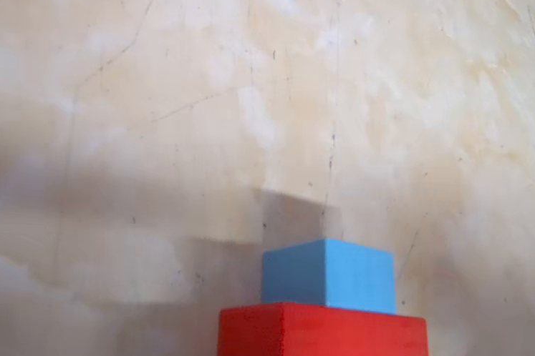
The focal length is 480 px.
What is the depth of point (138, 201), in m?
0.143
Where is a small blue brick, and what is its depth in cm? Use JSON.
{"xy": [337, 274], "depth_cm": 14.6}
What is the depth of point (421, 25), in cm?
28.1
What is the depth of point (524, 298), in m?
0.278
